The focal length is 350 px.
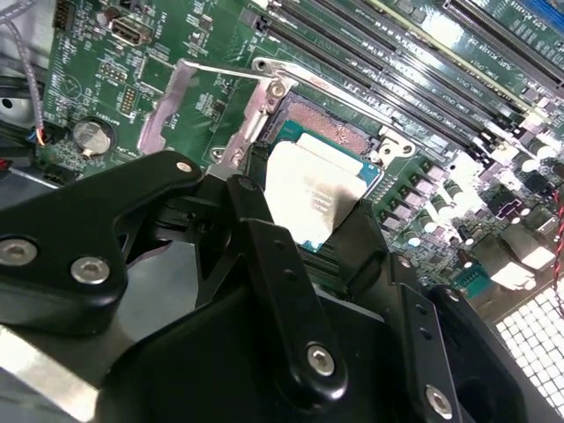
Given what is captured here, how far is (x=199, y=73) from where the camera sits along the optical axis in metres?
0.179

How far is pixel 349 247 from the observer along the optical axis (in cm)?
14.7

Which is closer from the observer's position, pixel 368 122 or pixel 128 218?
pixel 128 218

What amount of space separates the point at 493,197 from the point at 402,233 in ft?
0.195

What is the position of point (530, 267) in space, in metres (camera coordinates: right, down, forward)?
(0.157, 0.037, 0.218)

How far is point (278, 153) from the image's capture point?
0.141 meters

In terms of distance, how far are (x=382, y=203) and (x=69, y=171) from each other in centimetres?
19.5

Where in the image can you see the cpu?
(313, 198)

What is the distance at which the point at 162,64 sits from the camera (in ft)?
0.579

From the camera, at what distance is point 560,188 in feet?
0.692

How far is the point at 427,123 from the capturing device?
0.190 meters

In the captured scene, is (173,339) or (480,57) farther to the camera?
(480,57)

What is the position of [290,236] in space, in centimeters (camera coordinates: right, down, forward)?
(0.3, 0.7, 9.4)

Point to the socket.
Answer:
(330,132)

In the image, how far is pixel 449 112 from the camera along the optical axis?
186mm

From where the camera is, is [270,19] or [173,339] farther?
[270,19]

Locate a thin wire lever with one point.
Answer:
[230,70]

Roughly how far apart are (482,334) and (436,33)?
137 millimetres

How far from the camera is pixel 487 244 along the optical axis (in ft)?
0.762
